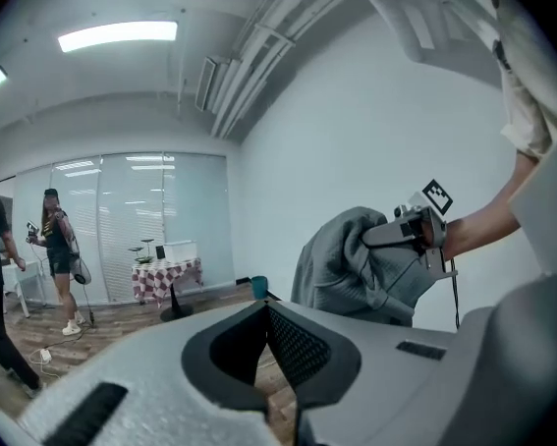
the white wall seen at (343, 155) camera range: 1.09 meters
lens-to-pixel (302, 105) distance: 1.36 meters
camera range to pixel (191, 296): 2.00 meters
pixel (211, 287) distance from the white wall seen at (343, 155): 2.66 meters
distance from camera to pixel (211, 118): 2.38 meters
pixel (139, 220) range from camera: 1.71 meters
